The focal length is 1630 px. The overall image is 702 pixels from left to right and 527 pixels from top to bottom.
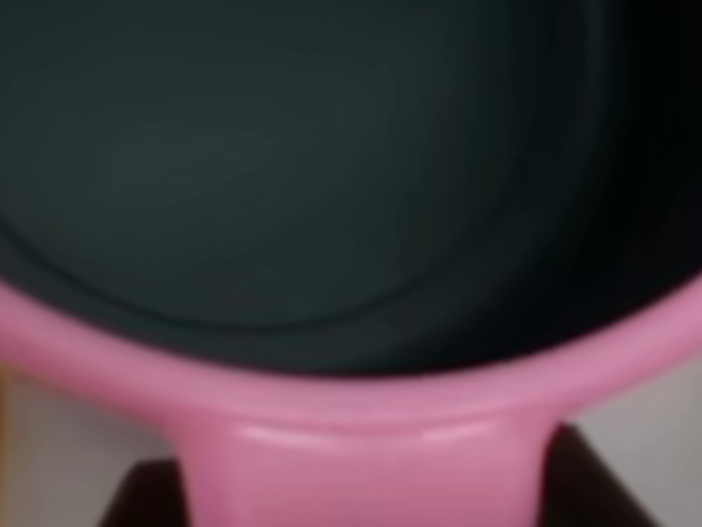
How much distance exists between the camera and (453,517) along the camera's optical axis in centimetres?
9.9

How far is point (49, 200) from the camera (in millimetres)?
134

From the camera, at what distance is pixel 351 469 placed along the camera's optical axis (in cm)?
9.7

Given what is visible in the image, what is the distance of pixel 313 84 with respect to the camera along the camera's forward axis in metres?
0.139

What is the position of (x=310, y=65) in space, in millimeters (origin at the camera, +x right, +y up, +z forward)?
(-3, 17, 139)

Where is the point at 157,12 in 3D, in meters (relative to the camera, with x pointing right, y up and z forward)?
(-0.016, 0.021, 0.137)

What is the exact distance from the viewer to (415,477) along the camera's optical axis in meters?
0.098

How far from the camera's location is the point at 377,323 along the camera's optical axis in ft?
0.446

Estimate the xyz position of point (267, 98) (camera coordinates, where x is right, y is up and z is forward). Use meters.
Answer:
(-0.007, 0.014, 0.138)

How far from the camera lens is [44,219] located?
0.134 m

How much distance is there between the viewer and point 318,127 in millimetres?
138

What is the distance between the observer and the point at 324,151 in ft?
0.453
